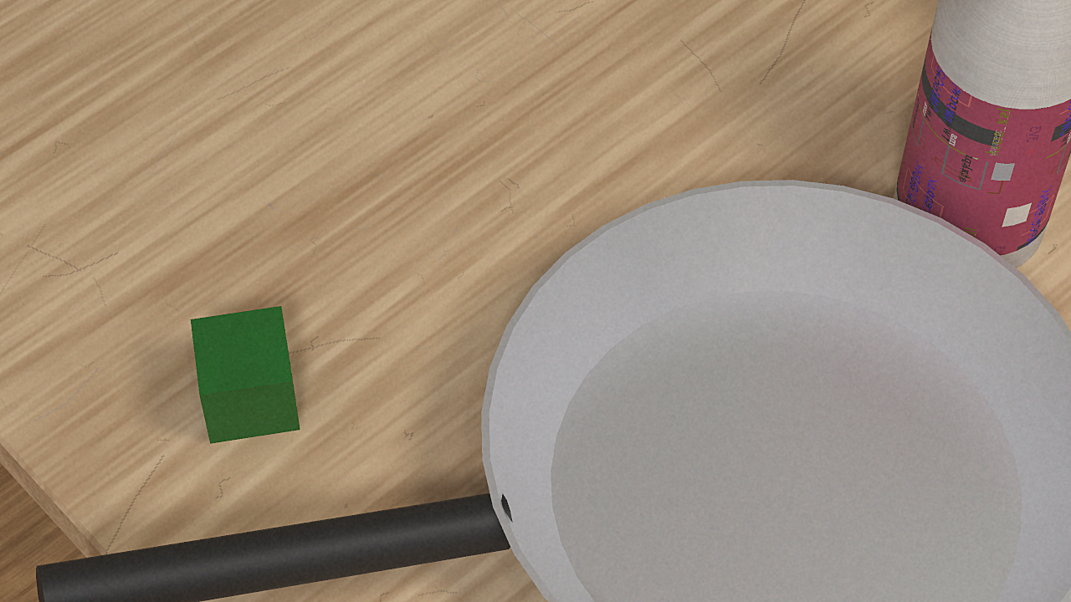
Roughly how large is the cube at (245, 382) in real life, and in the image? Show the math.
Real size ≈ 5.1 cm
Opposite edges: (235, 312), (253, 436)
Size in pixels = √((253 - 235)² + (436 - 312)²) = 125 px
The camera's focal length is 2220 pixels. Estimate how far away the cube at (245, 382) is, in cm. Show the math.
Distance from the camera = focal length × real size / size in pixels = 2220 × 5.1 / 125 = 90.6 cm
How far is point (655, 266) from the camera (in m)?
0.913
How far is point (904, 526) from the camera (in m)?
0.866
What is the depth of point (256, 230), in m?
0.951
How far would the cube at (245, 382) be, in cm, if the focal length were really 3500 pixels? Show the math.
Distance from the camera = focal length × real size / size in pixels = 3500 × 5.1 / 125 = 142.8 cm
